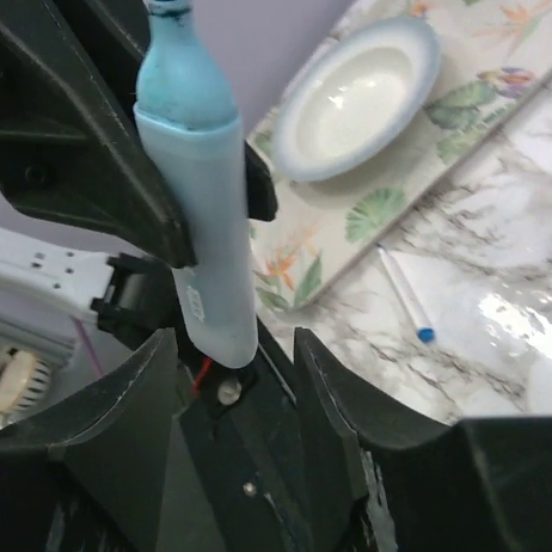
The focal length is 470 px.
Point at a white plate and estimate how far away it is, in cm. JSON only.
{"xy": [363, 91], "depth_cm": 53.0}
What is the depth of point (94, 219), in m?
0.123
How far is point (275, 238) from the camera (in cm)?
55.0
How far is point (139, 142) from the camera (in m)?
0.097
